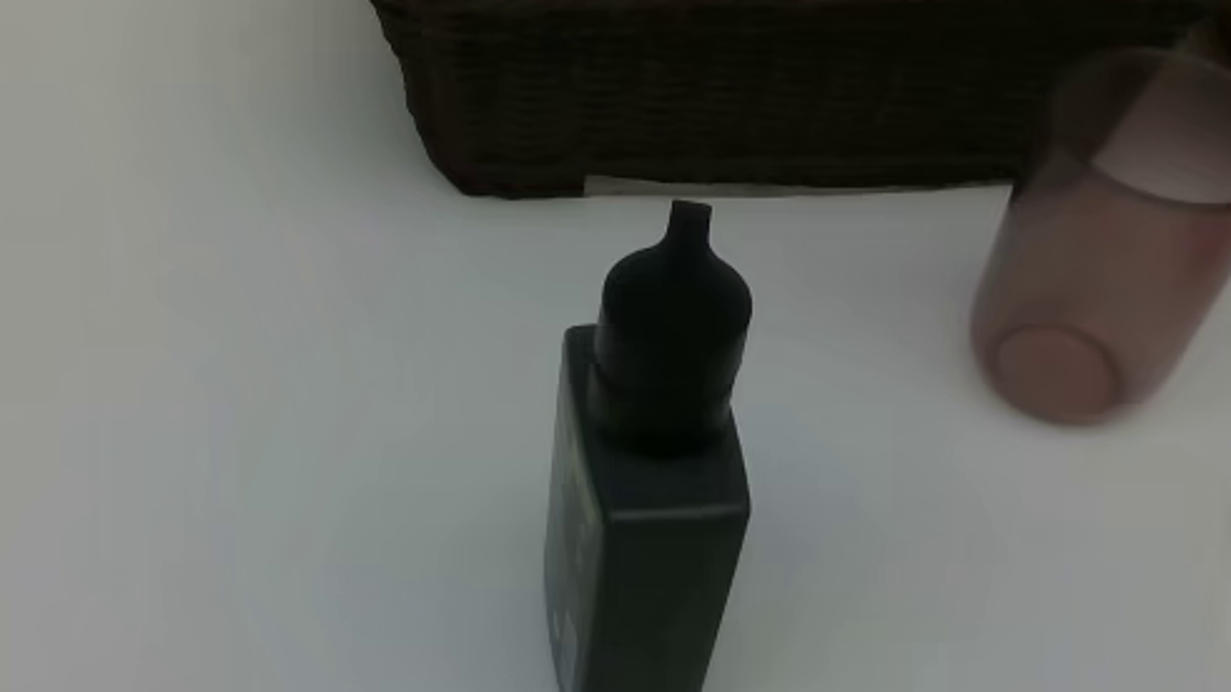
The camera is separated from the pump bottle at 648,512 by 0.329 m.
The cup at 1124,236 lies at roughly 0.426 m from the camera.
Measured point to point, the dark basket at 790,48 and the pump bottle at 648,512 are 0.223 m apart.
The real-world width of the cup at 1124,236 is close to 0.064 m.
